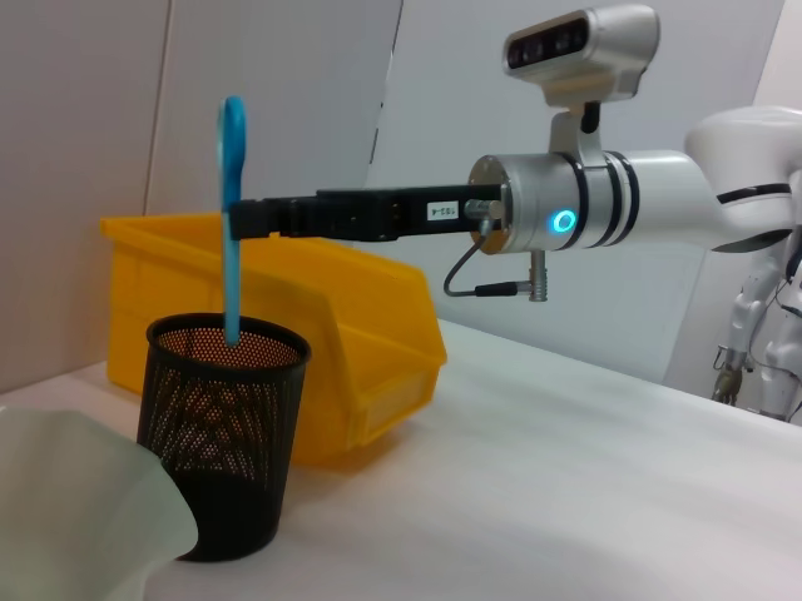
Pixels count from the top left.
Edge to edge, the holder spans 0.076 meters.
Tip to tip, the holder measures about 0.114 meters.
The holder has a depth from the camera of 0.368 meters.
